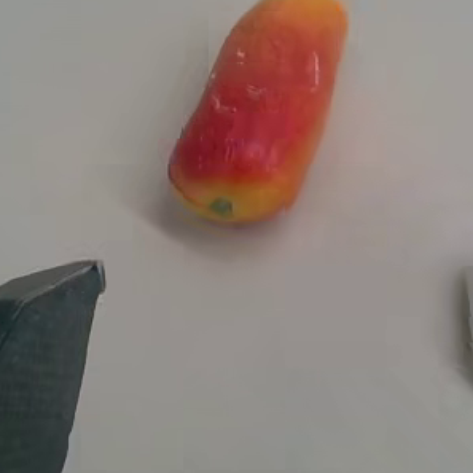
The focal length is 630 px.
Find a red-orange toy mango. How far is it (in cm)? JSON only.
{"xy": [255, 104], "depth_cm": 22.7}
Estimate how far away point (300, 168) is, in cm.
23.2
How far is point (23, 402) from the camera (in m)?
0.07
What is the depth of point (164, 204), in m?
0.24
